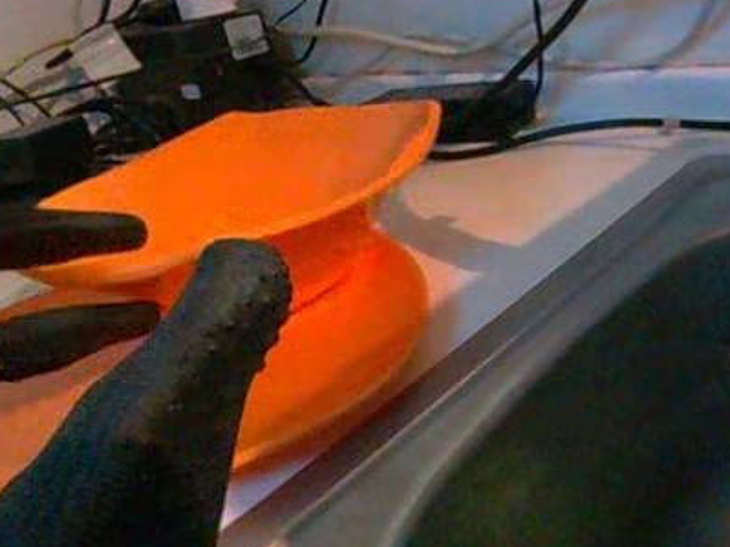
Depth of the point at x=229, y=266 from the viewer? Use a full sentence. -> In camera coordinates, the point at x=229, y=266 has a depth of 10 cm.
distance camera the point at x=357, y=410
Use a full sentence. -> Along the camera's viewing axis, the point at x=357, y=410 is 26 cm out.
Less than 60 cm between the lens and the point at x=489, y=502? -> yes
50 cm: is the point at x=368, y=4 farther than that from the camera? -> yes
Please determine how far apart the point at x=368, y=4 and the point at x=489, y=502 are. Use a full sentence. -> The point at x=368, y=4 and the point at x=489, y=502 sit about 48 cm from each other.
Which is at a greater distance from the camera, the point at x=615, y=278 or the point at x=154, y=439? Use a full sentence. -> Between the point at x=615, y=278 and the point at x=154, y=439, the greater distance from the camera belongs to the point at x=615, y=278.
